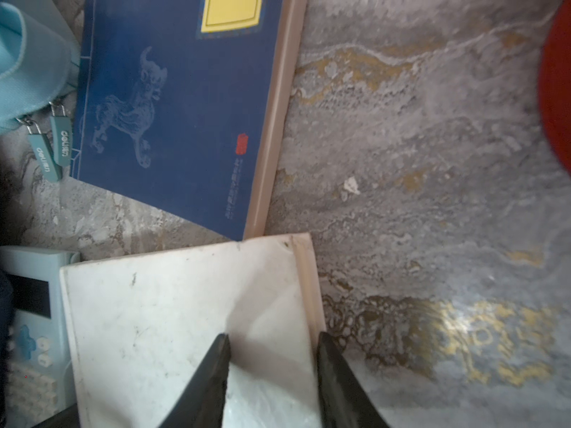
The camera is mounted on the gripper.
If I'm looking through this camera, how far away is the spot at (376, 333), in cm? Reply in plain English.
Answer:
The camera is separated from the spot at (376, 333) by 9.5 centimeters.
How far is the spot at (345, 296) from me, looking through this camera, in cm? Reply in plain English.
Answer:
The spot at (345, 296) lies at roughly 9.8 centimeters from the camera.
What's the camera depth reading for the spot at (301, 261), in cm? Reply in plain English.
Answer:
The distance between the lens and the spot at (301, 261) is 8.5 centimeters.
What is the distance between the spot at (294, 276) and the spot at (345, 296), measured point to point, in cm? Reply in plain English.
Answer:
A straight line from the spot at (294, 276) to the spot at (345, 296) would be 2.7 centimeters long.
Depth of the spot at (423, 286) from the viewer, in cm? Reply in plain English.
Answer:
The distance from the camera to the spot at (423, 286) is 8.9 centimeters.
